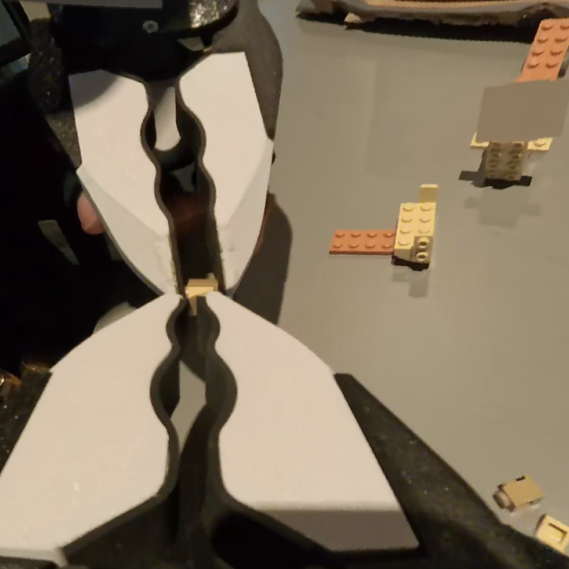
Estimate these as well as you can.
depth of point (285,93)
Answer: ~15.2in
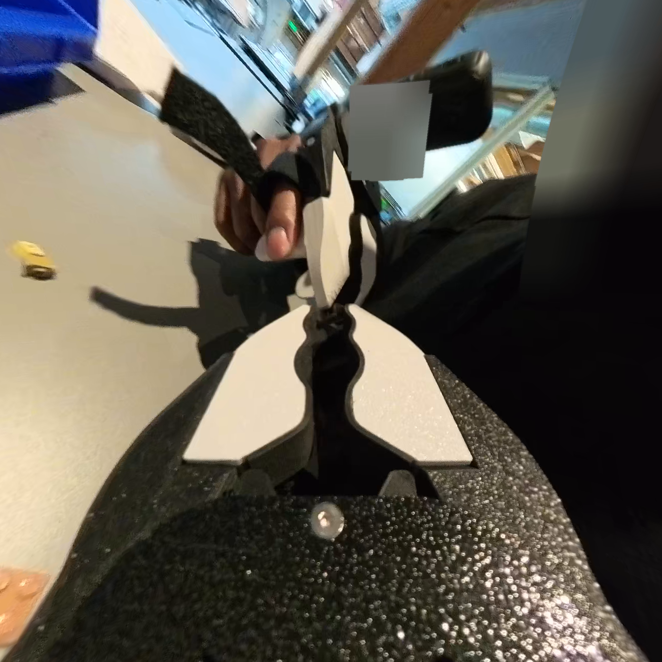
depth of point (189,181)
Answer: ~12.4in
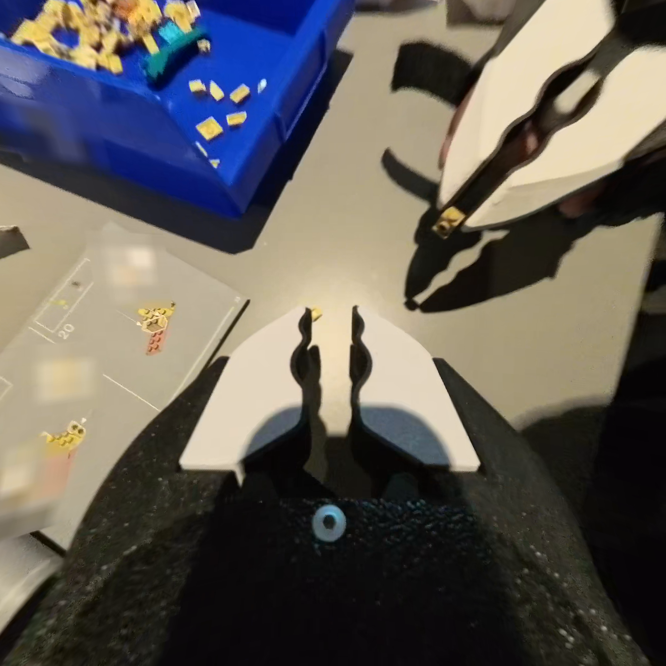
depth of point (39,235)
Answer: ~8.4in
